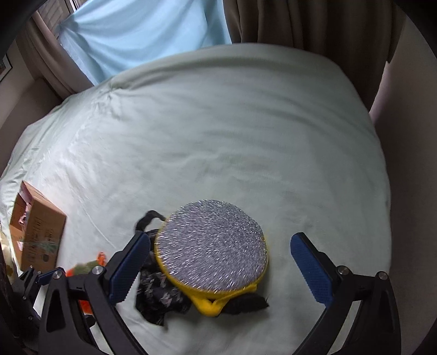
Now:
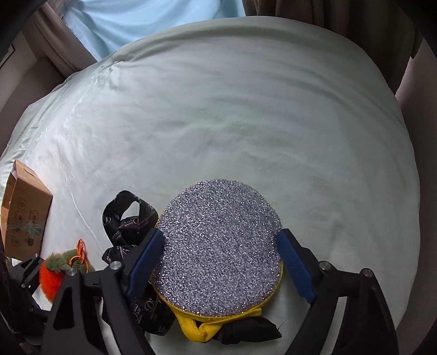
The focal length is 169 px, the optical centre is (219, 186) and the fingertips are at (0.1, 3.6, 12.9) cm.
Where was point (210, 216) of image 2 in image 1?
[211, 223]
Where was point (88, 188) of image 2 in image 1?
[105, 209]
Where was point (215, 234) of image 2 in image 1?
[217, 235]
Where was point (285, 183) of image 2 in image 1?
[263, 197]
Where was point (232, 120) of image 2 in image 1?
[222, 151]
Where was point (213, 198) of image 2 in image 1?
[211, 211]
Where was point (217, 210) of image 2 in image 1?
[216, 219]
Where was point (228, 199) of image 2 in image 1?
[222, 213]
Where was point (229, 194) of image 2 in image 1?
[222, 209]
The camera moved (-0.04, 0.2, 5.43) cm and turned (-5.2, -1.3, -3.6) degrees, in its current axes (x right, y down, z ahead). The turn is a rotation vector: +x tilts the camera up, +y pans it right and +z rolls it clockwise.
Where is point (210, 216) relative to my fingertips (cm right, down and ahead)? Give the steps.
Match in image 1: (211, 223)
Lens distortion: small
With the camera's turn undone = (211, 223) rotated by (5.2, 1.3, 3.6) degrees = (213, 207)
Shift in y = 207 - 216 = -9 px, too small to triangulate
Depth: about 11.0 cm
Right of the camera = (x - centre x) * depth / focal length = (210 - 219) * 11.0 / 169 = -0.6 cm
Down from the camera = (y - centre y) * depth / focal length = (216 - 186) * 11.0 / 169 = 2.0 cm
From the fingertips = (right, down, depth) - fingertips = (-0.6, 2.0, 11.0) - (0.1, 3.6, 12.9) = (-0.7, -1.6, -1.9) cm
Would the fingertips close on that exact spot? no
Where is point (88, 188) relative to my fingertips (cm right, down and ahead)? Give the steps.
Match in image 1: (105, 209)
Lens distortion: too large to triangulate
Depth: about 18.7 cm
Right of the camera: about -18.7 cm
Down from the camera: about 0.3 cm
From the fingertips = (right, down, depth) - fingertips = (-18.7, 0.3, 18.7) - (0.1, 3.6, 12.9) = (-18.8, -3.3, 5.8) cm
Would the fingertips close on that exact spot? no
